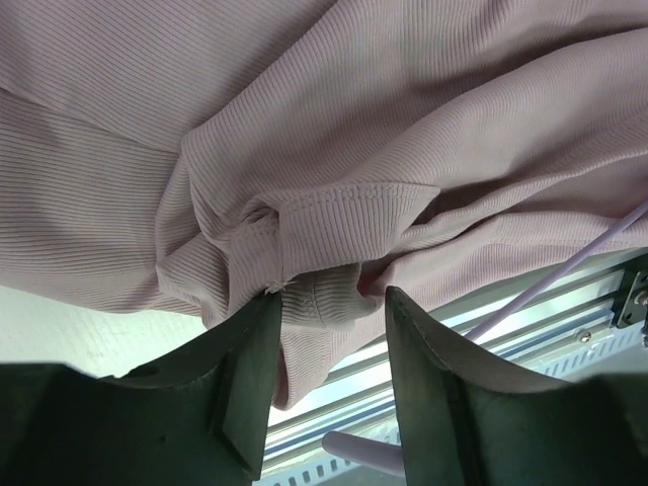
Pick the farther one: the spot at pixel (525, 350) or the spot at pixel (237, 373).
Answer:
the spot at pixel (525, 350)
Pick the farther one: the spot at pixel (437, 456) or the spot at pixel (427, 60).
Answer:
the spot at pixel (427, 60)
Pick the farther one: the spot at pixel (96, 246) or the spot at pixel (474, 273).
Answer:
the spot at pixel (474, 273)
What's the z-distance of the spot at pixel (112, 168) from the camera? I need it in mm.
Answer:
133 millimetres
